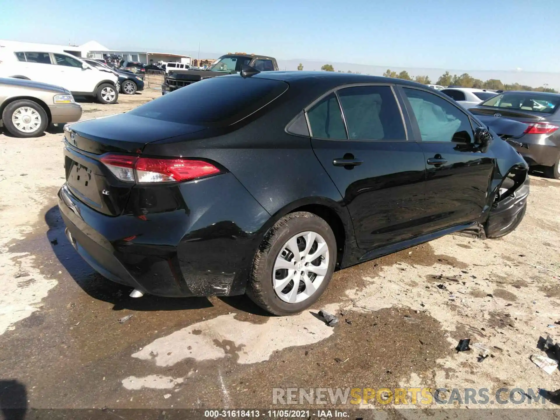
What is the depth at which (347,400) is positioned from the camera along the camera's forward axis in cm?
229

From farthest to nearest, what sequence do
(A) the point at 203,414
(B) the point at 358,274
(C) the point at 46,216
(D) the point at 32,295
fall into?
(C) the point at 46,216, (B) the point at 358,274, (D) the point at 32,295, (A) the point at 203,414

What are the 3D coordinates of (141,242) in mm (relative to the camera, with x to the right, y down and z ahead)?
(-794, 187, 2373)

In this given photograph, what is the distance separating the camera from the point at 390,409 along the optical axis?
7.38ft

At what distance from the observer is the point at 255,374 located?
243 cm

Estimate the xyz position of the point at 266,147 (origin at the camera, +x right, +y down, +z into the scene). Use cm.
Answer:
(-9, -40, 263)

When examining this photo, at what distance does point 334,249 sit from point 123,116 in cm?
188

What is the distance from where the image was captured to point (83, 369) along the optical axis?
7.79ft

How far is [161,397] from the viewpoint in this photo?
2.21 metres

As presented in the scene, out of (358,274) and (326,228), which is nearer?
(326,228)

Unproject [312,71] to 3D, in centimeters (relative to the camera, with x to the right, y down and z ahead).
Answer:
(27, -116, 346)

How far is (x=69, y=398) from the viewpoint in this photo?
85.2 inches

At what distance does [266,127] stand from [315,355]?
4.91 ft

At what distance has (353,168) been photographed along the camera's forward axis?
302 cm

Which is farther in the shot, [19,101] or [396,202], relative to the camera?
[19,101]

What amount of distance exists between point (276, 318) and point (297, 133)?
1.33m

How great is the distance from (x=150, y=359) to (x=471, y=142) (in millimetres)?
3432

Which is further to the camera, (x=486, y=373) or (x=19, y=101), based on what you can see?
(x=19, y=101)

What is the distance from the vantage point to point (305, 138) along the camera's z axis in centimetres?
283

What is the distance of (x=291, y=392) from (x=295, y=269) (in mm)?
830

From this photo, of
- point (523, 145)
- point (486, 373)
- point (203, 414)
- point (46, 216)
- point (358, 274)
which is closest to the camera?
point (203, 414)

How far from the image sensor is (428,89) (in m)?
3.80

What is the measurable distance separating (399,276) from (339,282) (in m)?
0.60
